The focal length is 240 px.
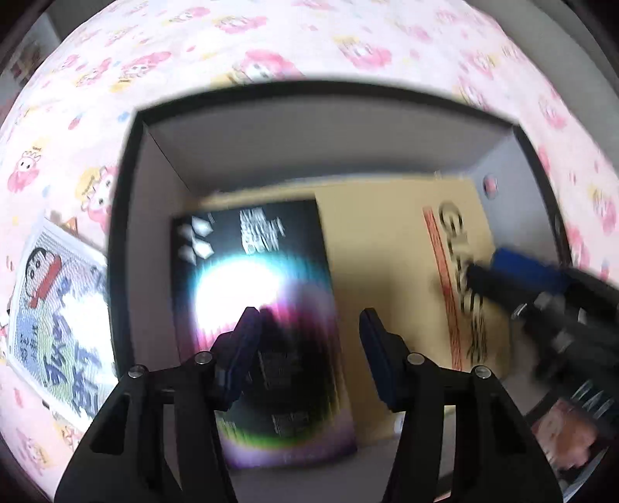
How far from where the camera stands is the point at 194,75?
0.815 feet

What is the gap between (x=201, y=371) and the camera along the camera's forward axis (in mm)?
71

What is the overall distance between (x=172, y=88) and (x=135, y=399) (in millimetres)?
368

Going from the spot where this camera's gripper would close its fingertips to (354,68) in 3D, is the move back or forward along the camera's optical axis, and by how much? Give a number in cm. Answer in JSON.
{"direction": "forward", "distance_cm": 15.3}

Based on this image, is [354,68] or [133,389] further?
[354,68]

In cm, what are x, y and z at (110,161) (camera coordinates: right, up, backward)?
(-25.5, 12.0, -21.5)

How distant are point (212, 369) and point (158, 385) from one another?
0.02 m

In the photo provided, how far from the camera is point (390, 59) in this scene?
0.986 feet

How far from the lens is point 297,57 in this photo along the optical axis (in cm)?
27.4

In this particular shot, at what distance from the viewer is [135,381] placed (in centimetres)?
6.1

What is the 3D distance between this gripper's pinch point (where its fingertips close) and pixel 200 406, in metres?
0.08

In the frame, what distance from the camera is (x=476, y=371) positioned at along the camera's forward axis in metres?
0.07

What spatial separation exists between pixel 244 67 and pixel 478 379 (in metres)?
0.40

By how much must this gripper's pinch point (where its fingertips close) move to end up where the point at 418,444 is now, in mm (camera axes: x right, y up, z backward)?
(29, -15, 89)

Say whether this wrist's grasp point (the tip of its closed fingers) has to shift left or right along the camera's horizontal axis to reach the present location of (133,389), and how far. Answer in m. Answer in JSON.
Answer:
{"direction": "left", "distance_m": 0.060}

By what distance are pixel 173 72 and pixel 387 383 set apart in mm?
439

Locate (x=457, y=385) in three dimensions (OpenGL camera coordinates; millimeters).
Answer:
(56, -49, -65)

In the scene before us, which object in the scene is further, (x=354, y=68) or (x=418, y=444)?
(x=354, y=68)

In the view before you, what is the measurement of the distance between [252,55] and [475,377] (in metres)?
0.43

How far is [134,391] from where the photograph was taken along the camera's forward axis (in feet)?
0.18

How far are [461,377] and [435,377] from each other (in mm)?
16

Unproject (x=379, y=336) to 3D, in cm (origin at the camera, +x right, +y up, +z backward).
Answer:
(3.2, -3.6, -9.7)

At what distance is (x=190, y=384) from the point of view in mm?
64

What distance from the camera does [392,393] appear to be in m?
0.07

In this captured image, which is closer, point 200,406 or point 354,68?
point 200,406
